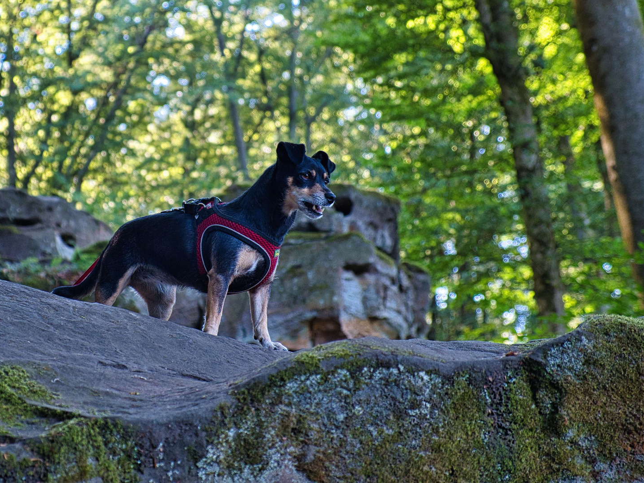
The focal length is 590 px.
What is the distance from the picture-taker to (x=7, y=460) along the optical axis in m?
2.15

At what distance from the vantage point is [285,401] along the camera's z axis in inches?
97.1

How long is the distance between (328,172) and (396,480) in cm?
354

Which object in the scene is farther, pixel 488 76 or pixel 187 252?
pixel 488 76

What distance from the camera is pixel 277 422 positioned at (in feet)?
8.04

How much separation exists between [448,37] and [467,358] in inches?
552

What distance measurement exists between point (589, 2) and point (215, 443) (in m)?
8.86

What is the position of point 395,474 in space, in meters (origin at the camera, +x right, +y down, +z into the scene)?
(0.31, 0.99, 2.51)

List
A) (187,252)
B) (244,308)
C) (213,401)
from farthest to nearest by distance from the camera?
(244,308)
(187,252)
(213,401)

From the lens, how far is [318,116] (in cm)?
3056

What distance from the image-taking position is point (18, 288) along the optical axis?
434cm

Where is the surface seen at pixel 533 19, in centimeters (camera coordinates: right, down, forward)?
(545, -573, 1518)

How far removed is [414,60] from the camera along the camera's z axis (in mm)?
13869

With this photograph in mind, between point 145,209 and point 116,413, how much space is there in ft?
75.5

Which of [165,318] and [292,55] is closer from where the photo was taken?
[165,318]

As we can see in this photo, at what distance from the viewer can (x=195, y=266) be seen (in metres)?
5.16

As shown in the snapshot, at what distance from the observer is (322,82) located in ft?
98.7

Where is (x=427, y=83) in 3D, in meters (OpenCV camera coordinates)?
(2.70, -4.04, 15.07)

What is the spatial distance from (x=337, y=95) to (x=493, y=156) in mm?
15635

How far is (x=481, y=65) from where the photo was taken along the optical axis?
17.6 m

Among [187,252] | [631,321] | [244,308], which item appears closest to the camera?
[631,321]

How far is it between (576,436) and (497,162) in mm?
12135

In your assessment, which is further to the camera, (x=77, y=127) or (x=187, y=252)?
(x=77, y=127)
